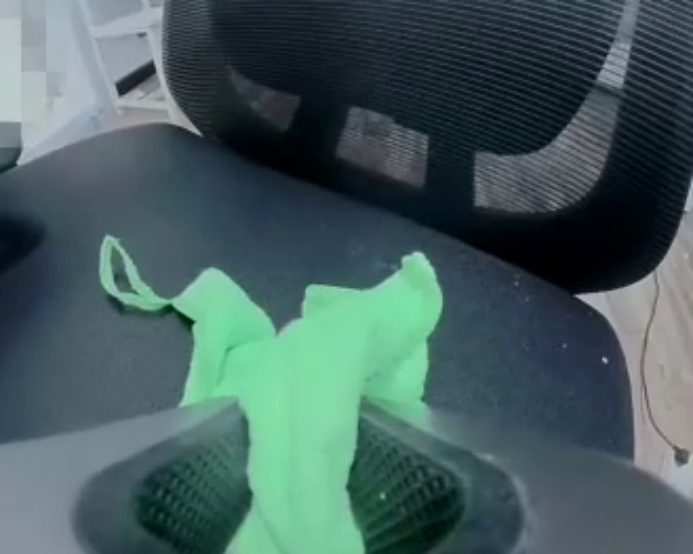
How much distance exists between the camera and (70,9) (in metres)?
0.763

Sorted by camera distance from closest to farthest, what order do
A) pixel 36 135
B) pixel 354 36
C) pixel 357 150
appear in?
pixel 354 36, pixel 357 150, pixel 36 135

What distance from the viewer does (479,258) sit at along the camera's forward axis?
8.20 inches

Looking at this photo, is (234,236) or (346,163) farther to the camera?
(346,163)

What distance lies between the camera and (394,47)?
18.6cm

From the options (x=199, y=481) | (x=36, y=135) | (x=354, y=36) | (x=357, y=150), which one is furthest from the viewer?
(x=36, y=135)

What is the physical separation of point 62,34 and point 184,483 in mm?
1789

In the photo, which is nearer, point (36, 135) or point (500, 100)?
point (500, 100)

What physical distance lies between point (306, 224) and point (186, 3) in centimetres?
26.1

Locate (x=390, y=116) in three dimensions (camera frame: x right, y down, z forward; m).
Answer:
(0.035, -0.117, 0.217)

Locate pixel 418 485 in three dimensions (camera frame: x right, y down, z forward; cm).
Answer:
(1.9, 5.3, 7.5)

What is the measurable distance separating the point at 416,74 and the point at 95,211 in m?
0.259

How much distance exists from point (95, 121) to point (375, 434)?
173.8 cm

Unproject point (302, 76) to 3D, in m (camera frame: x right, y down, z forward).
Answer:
(-0.034, -0.166, 0.230)

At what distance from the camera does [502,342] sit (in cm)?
16.6

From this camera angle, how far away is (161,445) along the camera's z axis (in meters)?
0.064

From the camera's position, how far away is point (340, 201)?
244 millimetres

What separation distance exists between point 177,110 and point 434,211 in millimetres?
1347

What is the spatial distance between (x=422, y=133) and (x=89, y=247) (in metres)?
0.249

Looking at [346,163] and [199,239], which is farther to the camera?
[346,163]

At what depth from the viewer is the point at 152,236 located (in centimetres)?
19.2

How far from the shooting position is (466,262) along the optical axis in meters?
0.205

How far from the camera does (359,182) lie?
0.262m
